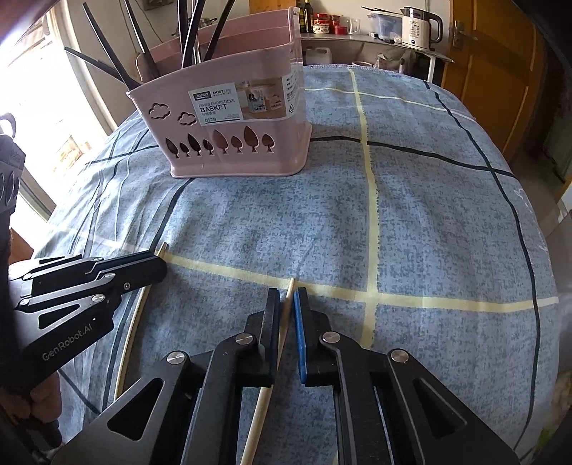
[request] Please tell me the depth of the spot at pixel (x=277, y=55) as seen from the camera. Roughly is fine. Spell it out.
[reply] Ten centimetres
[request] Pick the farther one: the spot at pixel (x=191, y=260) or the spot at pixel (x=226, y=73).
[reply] The spot at pixel (x=191, y=260)
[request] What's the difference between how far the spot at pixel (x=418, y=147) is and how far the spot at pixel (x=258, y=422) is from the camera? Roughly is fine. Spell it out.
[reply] Ten centimetres
